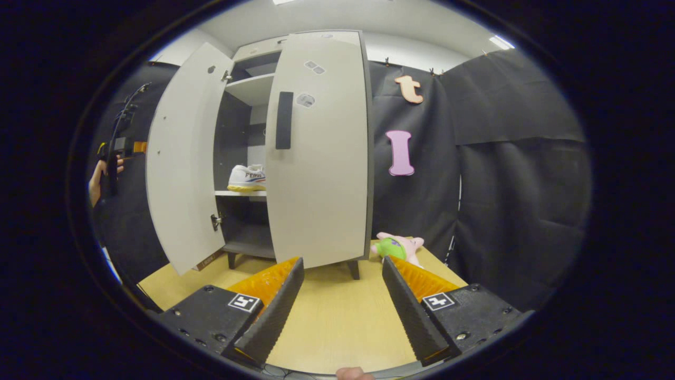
* **the shoe cabinet at pixel (x=248, y=89) z distance from camera (cm):** 46.2
* **the surface at (x=335, y=168) z distance from camera (cm):** 41.3
* **which farther the pink-and-green plush toy at pixel (x=398, y=248) or the surface at (x=379, y=214):** surface at (x=379, y=214)
* **range to the surface at (x=300, y=309) (cm):** 34.7
* **deeper of the surface at (x=266, y=228) and the surface at (x=362, y=236):** surface at (x=266, y=228)
* **depth at the surface at (x=254, y=174) (cm):** 42.7
* **the surface at (x=376, y=169) camera range (cm):** 93.1
